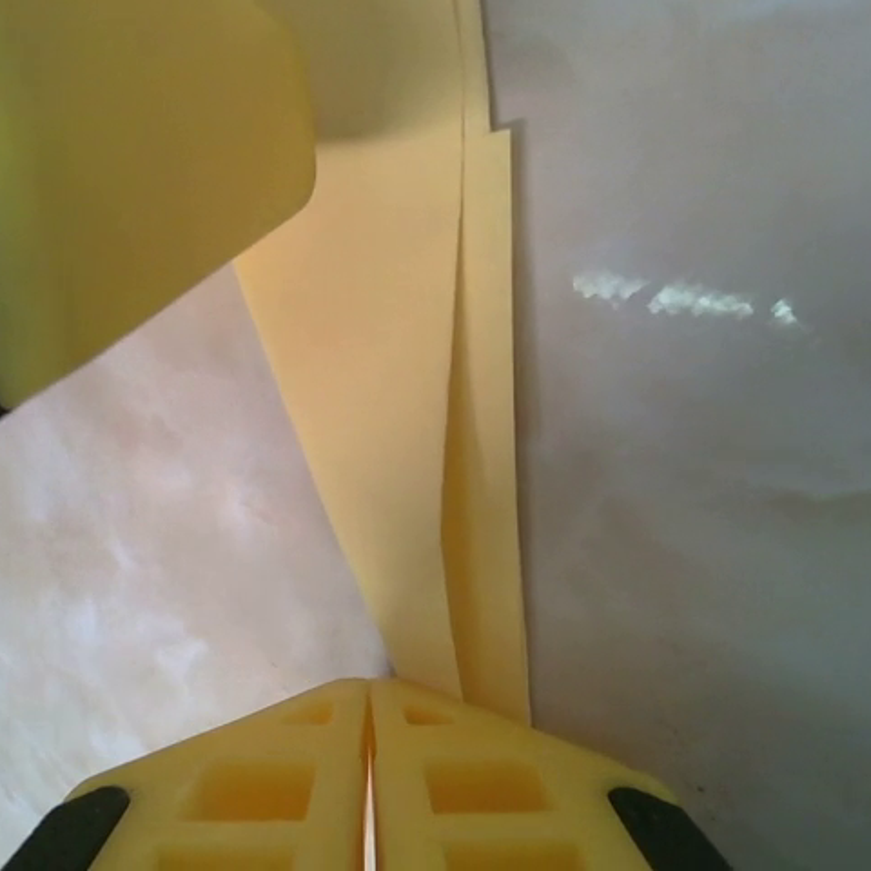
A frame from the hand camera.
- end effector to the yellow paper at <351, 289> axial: 0.6 inches
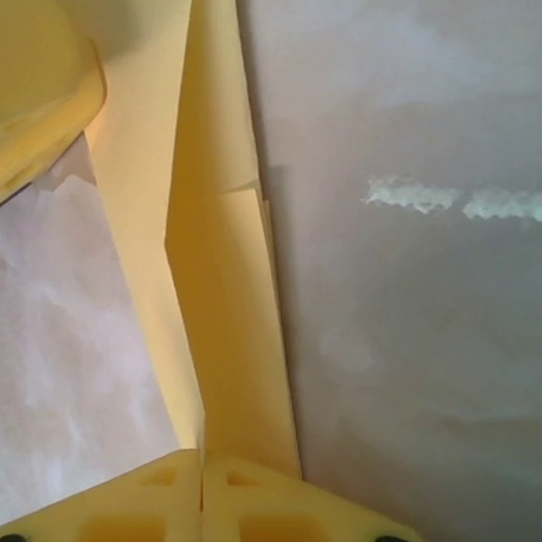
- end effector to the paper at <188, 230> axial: 0.7 inches
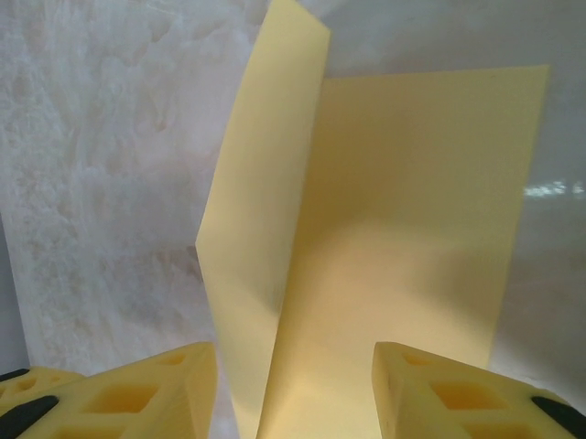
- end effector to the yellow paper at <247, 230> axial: 2.8 inches
